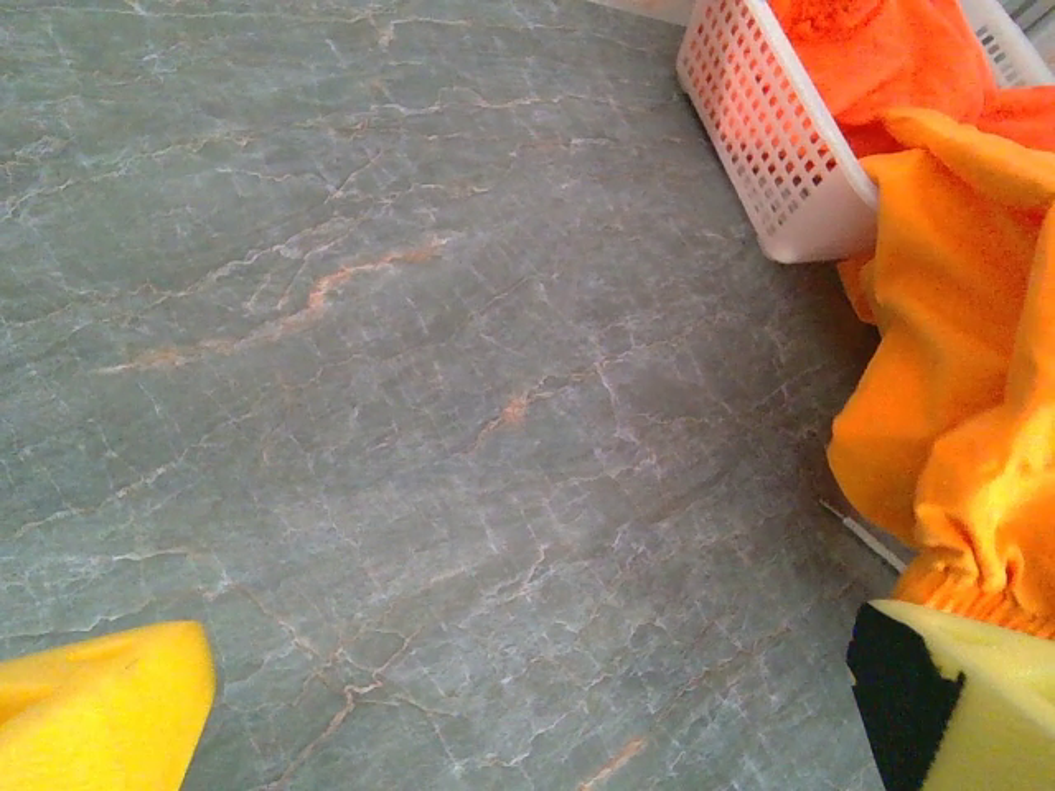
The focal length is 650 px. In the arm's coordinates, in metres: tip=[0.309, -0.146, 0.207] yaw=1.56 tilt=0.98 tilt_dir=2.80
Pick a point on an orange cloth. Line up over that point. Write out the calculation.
Orange cloth: at (968, 276)
Where the gripper would land: (322, 686)
Offset right in the image ≈ 0.261 m
Offset up in the image ≈ 0.179 m
Image right, in the arm's axes = (cos(yaw), sin(yaw)) = (cos(1.56), sin(1.56)) = (0.011, 1.000)
Image up, in the arm's axes = (-sin(yaw), cos(yaw)) = (-1.000, 0.011)
Move = offset right * image right + offset up * image up = 0.261 * (0.011, 1.000) + 0.179 * (-1.000, 0.011) = (-0.176, 0.263) m
Goal = tip + move = (0.309, -0.146) + (-0.176, 0.263) = (0.133, 0.117) m
Length of the move = sqrt((-0.176)^2 + 0.263^2) = 0.316 m
Lined up to begin with (within 0.02 m)? 0.316 >= 0.02, so no
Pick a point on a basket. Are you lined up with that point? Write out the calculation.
Basket: at (808, 196)
Where the gripper would land: (322, 686)
Offset right in the image ≈ 0.253 m
Offset up in the image ≈ 0.283 m
Image right, in the arm's axes = (cos(yaw), sin(yaw)) = (cos(1.56), sin(1.56)) = (0.011, 1.000)
Image up, in the arm's axes = (-sin(yaw), cos(yaw)) = (-1.000, 0.011)
Move = offset right * image right + offset up * image up = 0.253 * (0.011, 1.000) + 0.283 * (-1.000, 0.011) = (-0.280, 0.256) m
Goal = tip + move = (0.309, -0.146) + (-0.280, 0.256) = (0.029, 0.110) m
Length of the move = sqrt((-0.280)^2 + 0.256^2) = 0.379 m
Lined up (within 0.02 m)? 0.379 >= 0.02, so no
